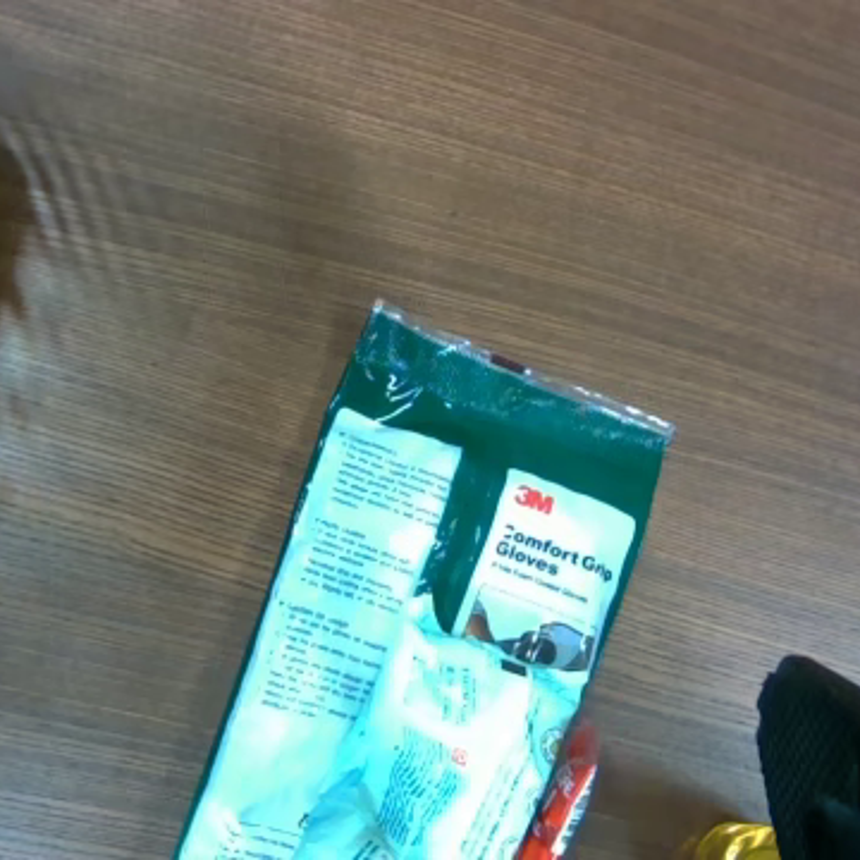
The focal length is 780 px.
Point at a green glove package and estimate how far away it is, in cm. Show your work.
Location: (469, 517)
Edge pixels: (273, 578), (583, 684)
Size in pixels = √((583 − 273)² + (684 − 578)²) = 328 px
Actual size ≈ 12.5 cm
Depth = focal length × actual size ÷ size in pixels = 780 × 12.5 ÷ 328 = 29.7 cm
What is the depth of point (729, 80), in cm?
35.9
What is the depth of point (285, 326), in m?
0.317
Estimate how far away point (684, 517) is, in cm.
32.9
